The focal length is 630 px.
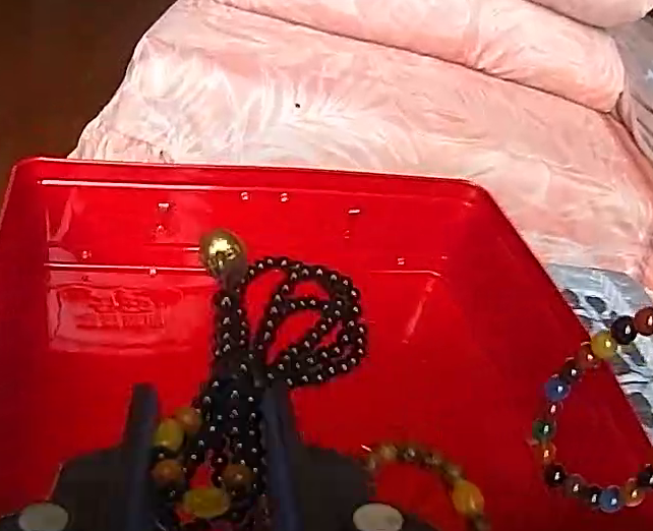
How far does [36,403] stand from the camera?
242mm

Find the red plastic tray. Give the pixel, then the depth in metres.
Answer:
(411, 235), 0.358 metres

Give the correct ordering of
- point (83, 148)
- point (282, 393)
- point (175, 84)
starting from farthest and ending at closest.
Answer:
point (83, 148) → point (175, 84) → point (282, 393)

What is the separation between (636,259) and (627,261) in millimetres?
15

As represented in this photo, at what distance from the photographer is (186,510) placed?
103 millimetres

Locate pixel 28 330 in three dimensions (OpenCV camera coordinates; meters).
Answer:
(-0.132, 0.030, 0.256)

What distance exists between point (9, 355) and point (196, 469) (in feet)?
0.47

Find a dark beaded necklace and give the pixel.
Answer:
(289,327)

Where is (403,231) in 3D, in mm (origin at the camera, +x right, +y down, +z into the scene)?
(44, -19, 355)

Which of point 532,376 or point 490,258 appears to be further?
point 490,258

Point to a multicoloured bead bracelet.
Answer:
[604,411]

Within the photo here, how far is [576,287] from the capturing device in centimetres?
41.4

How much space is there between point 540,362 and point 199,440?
22.2 centimetres

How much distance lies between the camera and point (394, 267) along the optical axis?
37.1cm

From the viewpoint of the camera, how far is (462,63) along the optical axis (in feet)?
2.84

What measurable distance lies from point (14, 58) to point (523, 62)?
4.703 ft

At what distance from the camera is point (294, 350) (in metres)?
0.13

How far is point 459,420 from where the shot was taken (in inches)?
11.78

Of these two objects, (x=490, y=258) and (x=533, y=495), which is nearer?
(x=533, y=495)

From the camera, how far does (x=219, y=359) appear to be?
4.90 inches
